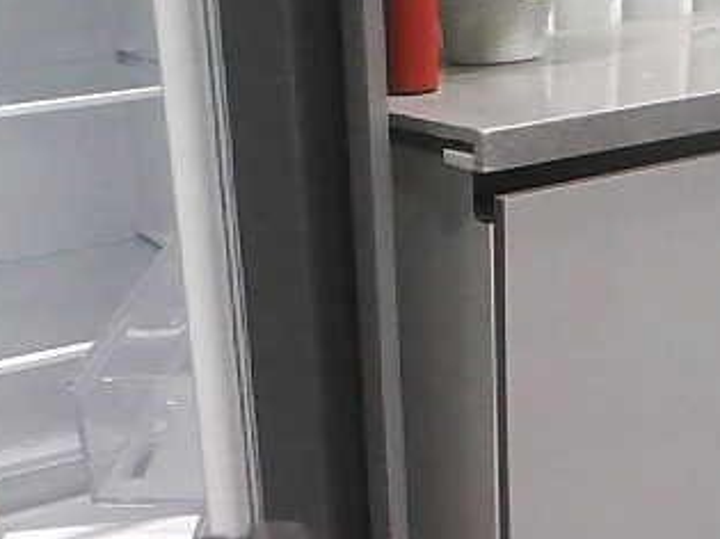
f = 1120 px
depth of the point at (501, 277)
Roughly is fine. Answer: 1.2 m
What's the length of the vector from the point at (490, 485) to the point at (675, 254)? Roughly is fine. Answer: 0.3 m
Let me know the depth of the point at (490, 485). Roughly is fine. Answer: 1.3 m
